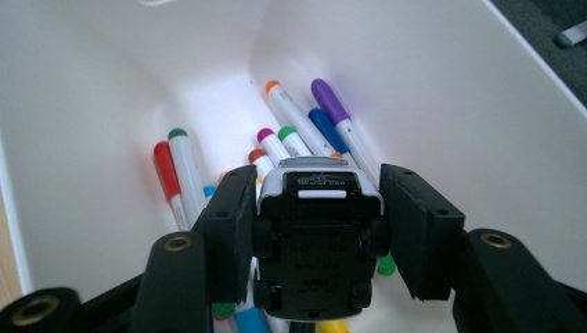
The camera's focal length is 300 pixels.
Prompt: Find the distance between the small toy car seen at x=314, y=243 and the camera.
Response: I'd say 9.3 centimeters.

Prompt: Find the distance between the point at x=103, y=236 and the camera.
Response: I'd say 11.8 centimeters.

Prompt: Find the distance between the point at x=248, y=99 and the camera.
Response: I'd say 26.5 centimeters.

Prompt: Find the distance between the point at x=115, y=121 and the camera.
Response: I'd say 18.1 centimeters.

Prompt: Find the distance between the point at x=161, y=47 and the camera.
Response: I'd say 21.6 centimeters.

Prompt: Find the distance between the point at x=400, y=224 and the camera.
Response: I'd say 8.5 centimeters.

